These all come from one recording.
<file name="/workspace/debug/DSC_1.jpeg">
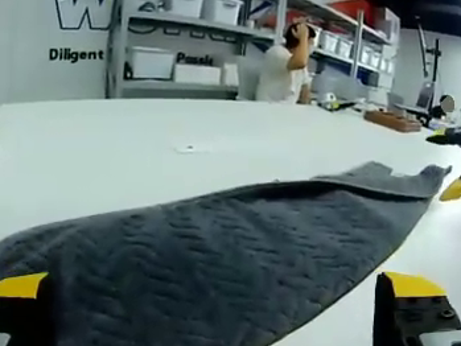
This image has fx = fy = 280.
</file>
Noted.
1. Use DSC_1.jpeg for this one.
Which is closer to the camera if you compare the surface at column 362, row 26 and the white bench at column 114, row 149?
white bench at column 114, row 149
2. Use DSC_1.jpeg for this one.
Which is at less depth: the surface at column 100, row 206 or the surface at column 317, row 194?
surface at column 100, row 206
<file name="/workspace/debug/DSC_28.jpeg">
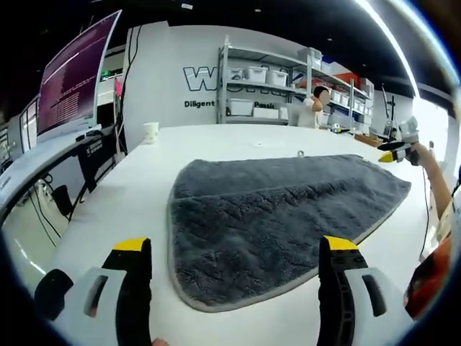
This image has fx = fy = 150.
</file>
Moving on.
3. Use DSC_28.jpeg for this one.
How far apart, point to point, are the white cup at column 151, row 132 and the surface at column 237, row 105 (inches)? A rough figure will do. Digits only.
80
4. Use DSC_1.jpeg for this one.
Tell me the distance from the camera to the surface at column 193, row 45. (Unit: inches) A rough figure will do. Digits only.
109
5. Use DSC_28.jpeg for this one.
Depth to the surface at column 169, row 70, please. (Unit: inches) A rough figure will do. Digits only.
81
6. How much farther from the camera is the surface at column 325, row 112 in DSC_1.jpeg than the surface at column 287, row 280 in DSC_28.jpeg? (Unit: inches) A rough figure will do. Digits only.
49
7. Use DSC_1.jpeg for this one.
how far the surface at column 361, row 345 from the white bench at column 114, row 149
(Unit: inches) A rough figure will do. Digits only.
18
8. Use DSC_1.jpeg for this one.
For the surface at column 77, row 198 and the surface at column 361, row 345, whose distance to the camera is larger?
surface at column 77, row 198
